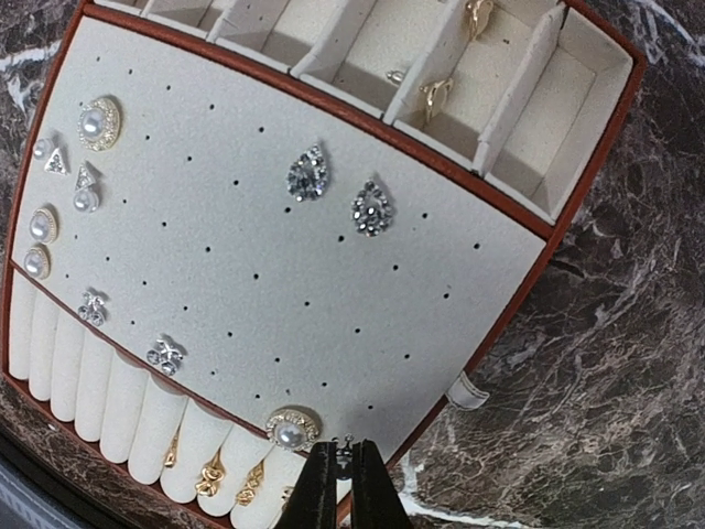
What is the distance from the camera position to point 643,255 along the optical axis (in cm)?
10.3

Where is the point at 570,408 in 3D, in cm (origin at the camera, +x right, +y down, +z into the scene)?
(8.7, 5.5, 11.9)

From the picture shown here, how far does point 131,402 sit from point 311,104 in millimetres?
108

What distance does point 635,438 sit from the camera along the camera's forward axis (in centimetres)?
12.1

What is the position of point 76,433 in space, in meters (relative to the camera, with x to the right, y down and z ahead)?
(-0.110, 0.069, 0.118)

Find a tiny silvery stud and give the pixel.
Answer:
[344, 444]

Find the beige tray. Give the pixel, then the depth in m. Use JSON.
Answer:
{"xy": [277, 266], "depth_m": 0.091}

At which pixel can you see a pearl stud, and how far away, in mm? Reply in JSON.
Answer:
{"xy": [292, 428], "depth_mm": 99}

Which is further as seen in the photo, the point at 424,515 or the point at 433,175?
the point at 424,515

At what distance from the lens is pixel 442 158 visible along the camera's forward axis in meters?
0.08

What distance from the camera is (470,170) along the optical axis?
8.2 centimetres

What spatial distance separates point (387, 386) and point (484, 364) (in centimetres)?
4.1

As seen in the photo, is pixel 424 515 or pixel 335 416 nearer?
pixel 335 416

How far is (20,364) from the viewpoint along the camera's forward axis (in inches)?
4.52

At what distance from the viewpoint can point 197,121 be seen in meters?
0.08

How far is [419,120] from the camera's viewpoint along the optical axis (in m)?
0.09

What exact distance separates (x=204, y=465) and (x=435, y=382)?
83mm

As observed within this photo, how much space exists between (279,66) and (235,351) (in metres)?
0.07

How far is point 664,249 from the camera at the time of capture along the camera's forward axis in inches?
3.98
